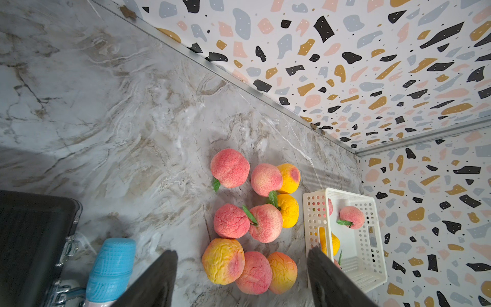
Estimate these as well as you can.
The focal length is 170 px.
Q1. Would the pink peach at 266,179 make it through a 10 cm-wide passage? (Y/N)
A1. Y

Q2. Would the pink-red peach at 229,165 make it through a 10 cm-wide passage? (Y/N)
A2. Y

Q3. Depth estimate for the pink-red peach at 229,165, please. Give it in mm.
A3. 315 mm

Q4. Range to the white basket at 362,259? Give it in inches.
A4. 24 in

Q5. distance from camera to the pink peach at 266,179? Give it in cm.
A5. 36 cm

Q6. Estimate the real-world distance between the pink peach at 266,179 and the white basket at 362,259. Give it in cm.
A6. 55 cm

